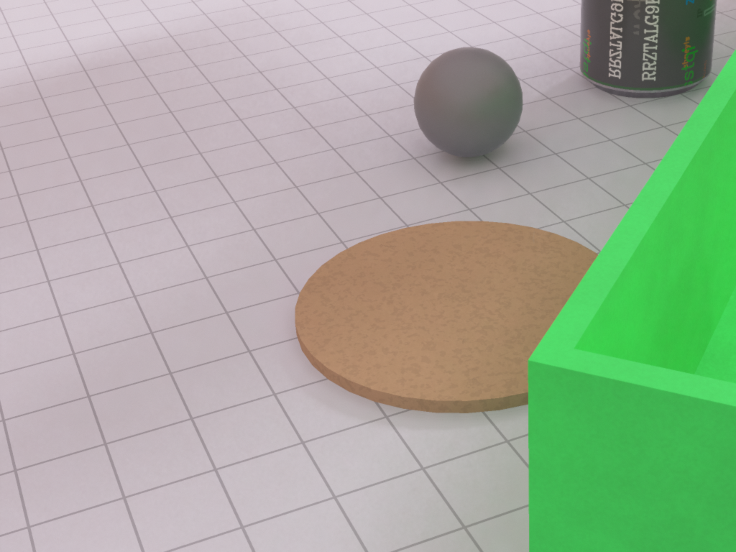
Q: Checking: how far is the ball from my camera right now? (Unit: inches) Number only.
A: 16.6
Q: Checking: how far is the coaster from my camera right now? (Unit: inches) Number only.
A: 13.8
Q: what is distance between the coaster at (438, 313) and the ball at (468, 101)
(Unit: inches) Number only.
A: 4.0
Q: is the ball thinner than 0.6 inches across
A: no
